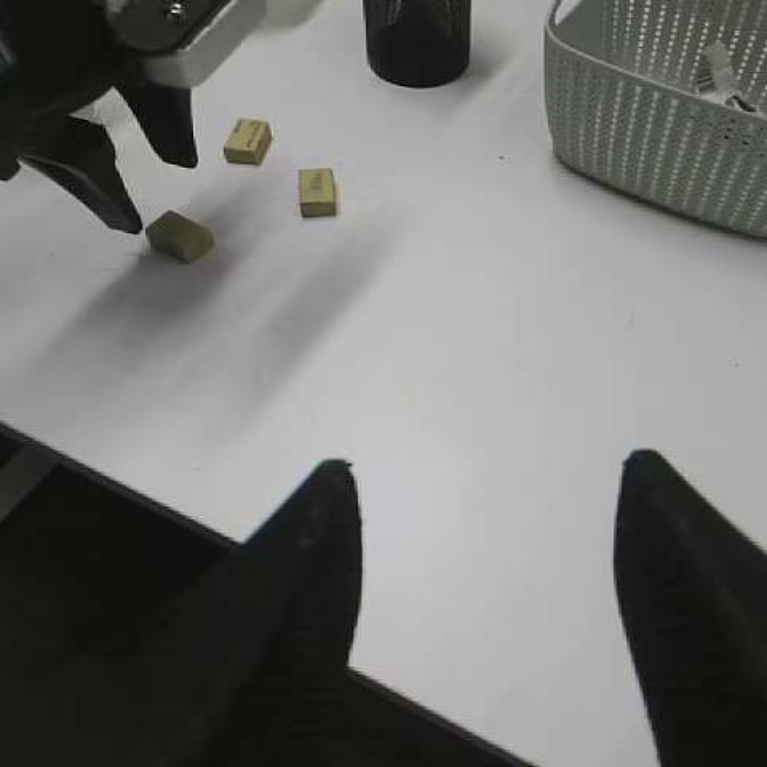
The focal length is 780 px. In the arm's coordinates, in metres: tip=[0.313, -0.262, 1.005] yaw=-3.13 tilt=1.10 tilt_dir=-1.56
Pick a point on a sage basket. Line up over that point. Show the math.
Sage basket: pixel (715, 144)
Where the gripper would land: below the image
Error right in the image: about 0.133 m
Error up in the image: about 0.309 m
Image right, in the arm's axes = (cos(yaw), sin(yaw)) = (cos(-3.13), sin(-3.13)) = (-1.000, -0.012)
Image up, in the arm's axes = (-sin(yaw), cos(yaw)) = (0.012, -1.000)
Move = error right * image right + error up * image up = 0.133 * (-1.000, -0.012) + 0.309 * (0.012, -1.000) = (-0.129, -0.311) m
Goal = tip + move = (0.313, -0.262) + (-0.129, -0.311) = (0.184, -0.573) m
Length of the move = sqrt((-0.129)^2 + (-0.311)^2) = 0.337 m
Lined up before moving (within 0.02 m)? 0.337 >= 0.02, so no
